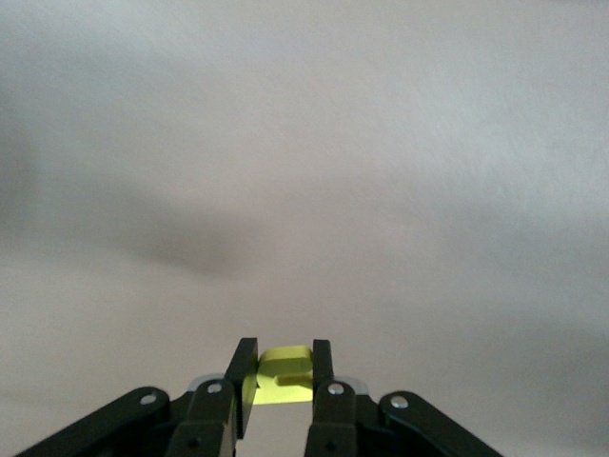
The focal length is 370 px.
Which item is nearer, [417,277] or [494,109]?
[494,109]

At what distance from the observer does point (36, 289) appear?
10.61 inches

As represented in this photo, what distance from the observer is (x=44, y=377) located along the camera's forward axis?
294 mm

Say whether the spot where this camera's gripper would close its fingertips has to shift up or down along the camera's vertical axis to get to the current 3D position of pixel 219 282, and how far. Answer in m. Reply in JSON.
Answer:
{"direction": "up", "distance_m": 0.025}

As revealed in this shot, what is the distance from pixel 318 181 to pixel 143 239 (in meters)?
0.130

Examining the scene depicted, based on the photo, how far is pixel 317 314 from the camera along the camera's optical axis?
0.938ft

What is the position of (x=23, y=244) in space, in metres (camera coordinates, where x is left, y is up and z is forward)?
(0.201, -0.008, 0.258)

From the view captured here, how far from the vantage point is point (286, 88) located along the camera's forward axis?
233 mm

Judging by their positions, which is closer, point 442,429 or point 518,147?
point 442,429

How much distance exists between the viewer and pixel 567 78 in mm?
238

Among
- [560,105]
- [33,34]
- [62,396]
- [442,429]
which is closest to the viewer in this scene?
[442,429]

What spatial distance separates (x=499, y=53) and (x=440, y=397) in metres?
0.270

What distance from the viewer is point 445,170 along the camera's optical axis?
0.833 feet

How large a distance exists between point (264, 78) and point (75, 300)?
0.212 meters

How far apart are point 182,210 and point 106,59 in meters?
0.103

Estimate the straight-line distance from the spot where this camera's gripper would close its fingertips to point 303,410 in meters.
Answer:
0.176

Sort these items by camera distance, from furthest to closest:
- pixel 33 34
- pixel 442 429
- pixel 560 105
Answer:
pixel 560 105, pixel 33 34, pixel 442 429

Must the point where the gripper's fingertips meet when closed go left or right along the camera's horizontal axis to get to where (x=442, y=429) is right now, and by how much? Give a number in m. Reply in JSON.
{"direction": "right", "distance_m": 0.046}

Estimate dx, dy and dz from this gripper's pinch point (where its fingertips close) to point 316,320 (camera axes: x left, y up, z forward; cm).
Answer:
(-1.7, -0.6, 12.3)

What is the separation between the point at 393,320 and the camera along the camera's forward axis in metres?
0.291

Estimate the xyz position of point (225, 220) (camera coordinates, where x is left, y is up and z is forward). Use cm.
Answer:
(5.7, 0.9, 25.9)

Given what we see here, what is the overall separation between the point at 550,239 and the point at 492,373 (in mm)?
124

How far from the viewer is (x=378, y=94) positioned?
0.236 meters

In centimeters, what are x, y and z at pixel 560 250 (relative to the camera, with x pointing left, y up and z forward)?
(-19.2, -1.4, 27.8)

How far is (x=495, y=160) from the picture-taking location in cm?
25.3

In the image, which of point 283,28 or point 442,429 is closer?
point 442,429

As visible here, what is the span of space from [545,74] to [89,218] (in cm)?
31.9
